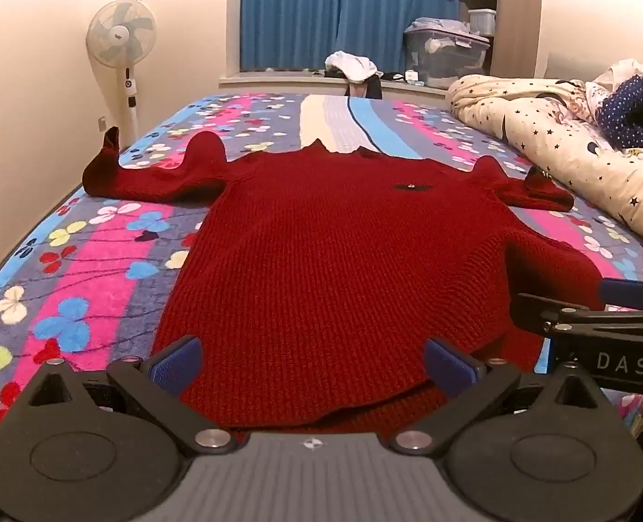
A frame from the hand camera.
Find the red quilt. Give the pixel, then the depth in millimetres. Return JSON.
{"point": null, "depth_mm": null}
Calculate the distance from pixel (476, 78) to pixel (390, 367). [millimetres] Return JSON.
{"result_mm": 1527}
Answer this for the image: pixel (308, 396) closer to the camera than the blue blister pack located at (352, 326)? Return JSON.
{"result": null}
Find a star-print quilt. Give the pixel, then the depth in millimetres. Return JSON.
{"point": [578, 143], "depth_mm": 753}
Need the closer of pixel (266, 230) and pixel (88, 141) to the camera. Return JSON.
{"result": "pixel (266, 230)"}
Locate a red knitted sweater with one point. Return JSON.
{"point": [335, 244]}
